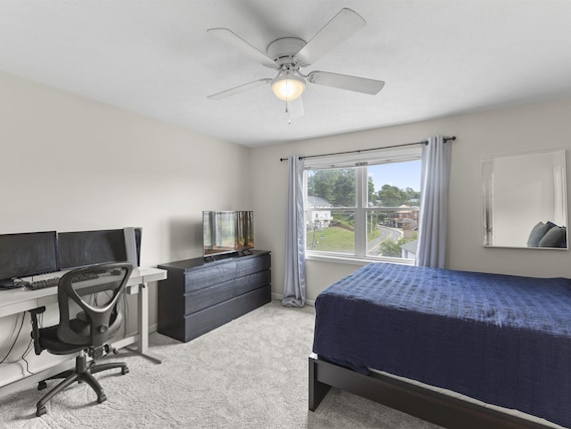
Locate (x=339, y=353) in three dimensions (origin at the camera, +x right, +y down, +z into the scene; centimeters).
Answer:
(36, 93, 195)

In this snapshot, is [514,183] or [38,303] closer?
[38,303]

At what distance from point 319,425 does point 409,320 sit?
0.90 meters

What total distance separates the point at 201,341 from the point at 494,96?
12.4ft

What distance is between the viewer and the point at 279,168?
14.9 ft

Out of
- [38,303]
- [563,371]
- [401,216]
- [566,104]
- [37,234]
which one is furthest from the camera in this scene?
[401,216]

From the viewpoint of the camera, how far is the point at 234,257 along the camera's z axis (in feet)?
12.5

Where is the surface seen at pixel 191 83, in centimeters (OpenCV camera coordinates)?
(-81, -111, 243)

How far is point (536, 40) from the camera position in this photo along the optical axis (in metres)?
1.92

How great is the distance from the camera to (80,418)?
185cm

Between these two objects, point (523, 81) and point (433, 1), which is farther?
point (523, 81)

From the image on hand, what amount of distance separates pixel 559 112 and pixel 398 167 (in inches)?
60.3

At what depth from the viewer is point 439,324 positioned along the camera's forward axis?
1.73 m

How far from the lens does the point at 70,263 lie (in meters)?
2.47

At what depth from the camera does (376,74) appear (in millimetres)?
2338

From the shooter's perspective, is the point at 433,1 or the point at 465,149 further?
the point at 465,149

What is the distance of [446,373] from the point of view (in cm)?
166

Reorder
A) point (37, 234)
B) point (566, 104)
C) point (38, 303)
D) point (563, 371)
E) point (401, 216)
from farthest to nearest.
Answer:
point (401, 216)
point (566, 104)
point (37, 234)
point (38, 303)
point (563, 371)

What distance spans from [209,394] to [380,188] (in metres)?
3.12

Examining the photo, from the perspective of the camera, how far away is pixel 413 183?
3749 mm

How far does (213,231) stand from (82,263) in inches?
56.3

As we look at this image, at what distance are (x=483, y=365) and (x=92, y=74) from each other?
3.29m

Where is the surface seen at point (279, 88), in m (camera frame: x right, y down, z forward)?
(-0.04, -0.83, 1.90)
